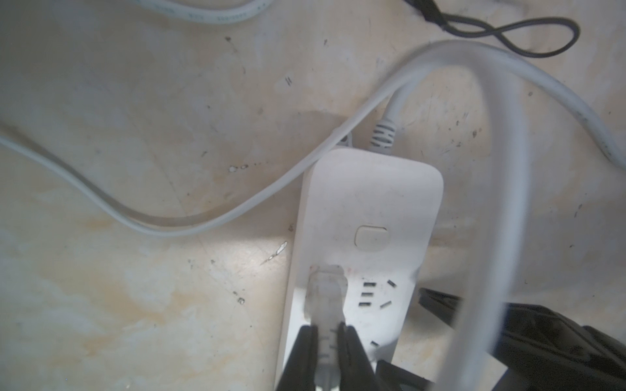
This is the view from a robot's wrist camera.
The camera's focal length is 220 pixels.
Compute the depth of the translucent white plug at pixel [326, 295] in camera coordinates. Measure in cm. Approx. 9.7cm.
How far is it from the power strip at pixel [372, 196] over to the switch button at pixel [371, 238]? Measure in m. Approx. 0.019m.
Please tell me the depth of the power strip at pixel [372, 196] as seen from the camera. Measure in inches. Approx. 4.0in.
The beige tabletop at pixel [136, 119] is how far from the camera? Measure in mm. Approx. 98mm.
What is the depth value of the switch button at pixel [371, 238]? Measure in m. Approx. 0.106m.
